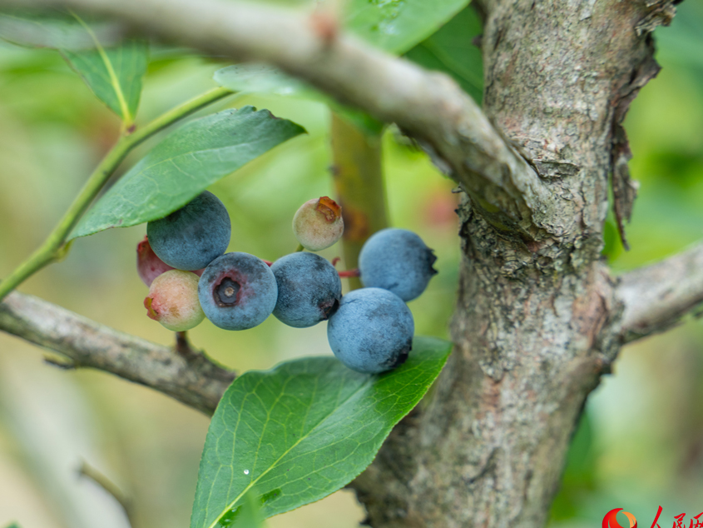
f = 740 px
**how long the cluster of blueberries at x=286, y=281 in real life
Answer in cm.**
4.8cm, roughly.

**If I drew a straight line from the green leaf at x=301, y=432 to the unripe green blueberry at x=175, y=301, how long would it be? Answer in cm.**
Roughly 3.2cm.

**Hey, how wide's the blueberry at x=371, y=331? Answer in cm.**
I'd estimate 1.5cm.

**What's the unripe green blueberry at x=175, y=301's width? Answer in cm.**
Looks like 1.0cm.

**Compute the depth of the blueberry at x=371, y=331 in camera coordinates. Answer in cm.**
That's 12.8cm.

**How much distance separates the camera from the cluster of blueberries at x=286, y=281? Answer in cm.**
The depth is 12.6cm.

